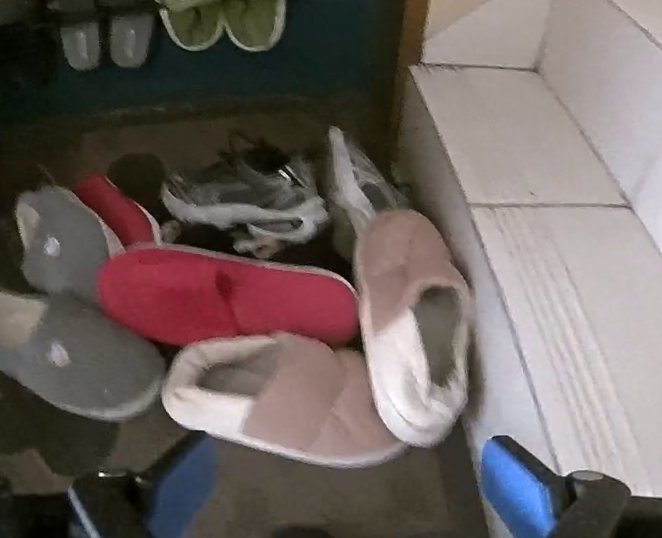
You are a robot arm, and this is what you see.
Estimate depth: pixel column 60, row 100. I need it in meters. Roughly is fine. 0.95
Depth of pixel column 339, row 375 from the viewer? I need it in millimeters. 540
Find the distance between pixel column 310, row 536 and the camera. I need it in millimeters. 497
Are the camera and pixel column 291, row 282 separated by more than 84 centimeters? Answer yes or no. No.
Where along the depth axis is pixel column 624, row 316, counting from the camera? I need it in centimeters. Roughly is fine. 46
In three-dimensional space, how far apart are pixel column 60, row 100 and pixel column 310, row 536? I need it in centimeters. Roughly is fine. 88
